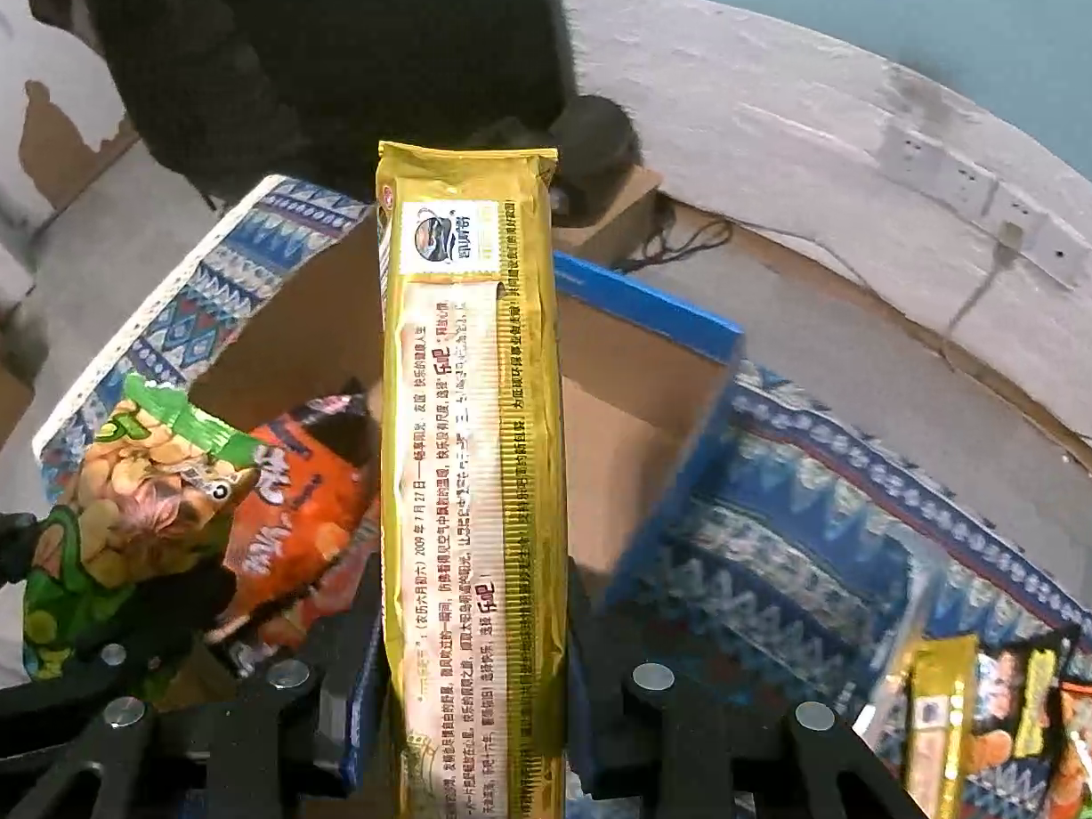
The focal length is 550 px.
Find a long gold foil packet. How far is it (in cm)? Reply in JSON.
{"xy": [473, 457], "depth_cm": 8.8}
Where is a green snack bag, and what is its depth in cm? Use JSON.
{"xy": [157, 489], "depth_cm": 12.0}
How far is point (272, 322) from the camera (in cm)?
29.1
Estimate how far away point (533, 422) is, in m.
0.090
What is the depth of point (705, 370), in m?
0.236
